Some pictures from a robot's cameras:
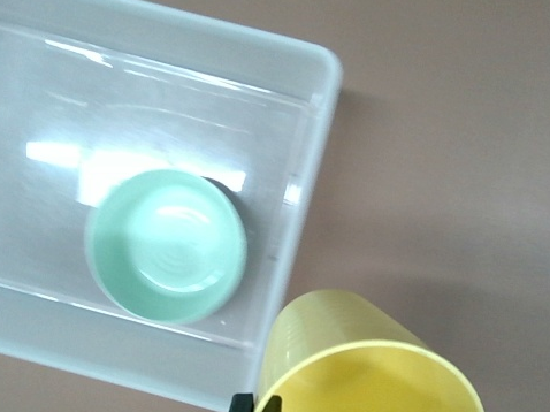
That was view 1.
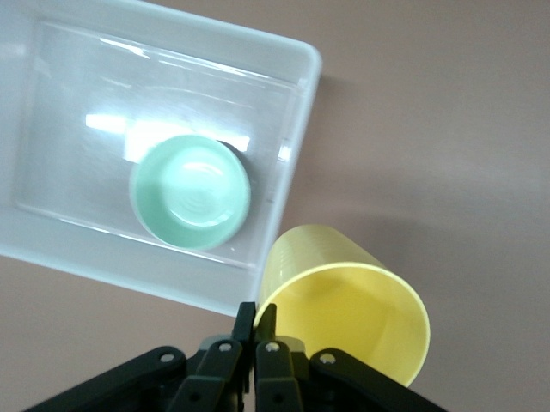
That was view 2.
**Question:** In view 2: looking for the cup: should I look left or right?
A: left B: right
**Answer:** A

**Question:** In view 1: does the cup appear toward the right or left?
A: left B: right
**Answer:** A

